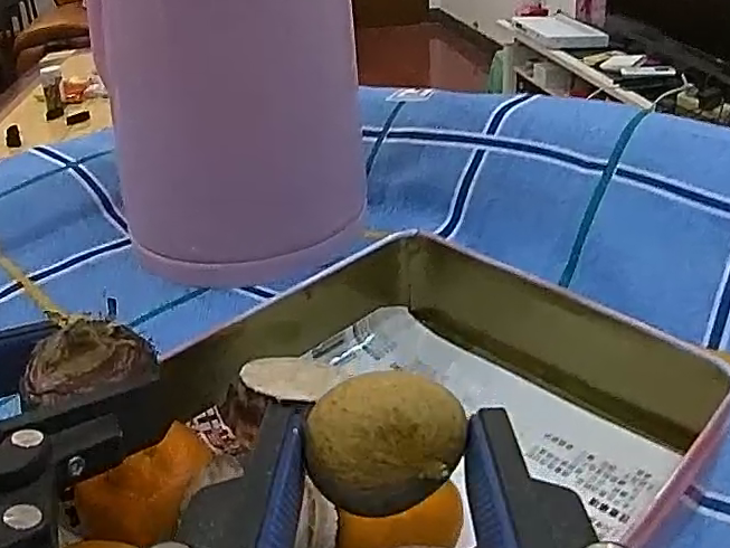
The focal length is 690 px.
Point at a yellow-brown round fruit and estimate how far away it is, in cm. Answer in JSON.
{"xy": [386, 437], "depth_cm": 11.0}
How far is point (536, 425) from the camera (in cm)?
24.2
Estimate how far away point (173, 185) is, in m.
0.320
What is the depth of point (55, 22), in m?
2.942
